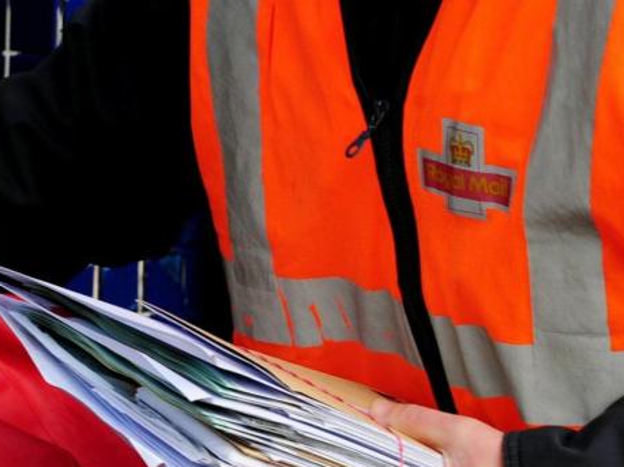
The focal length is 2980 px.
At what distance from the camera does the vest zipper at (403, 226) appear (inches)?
About 58 inches
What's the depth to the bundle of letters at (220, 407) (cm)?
About 135 centimetres
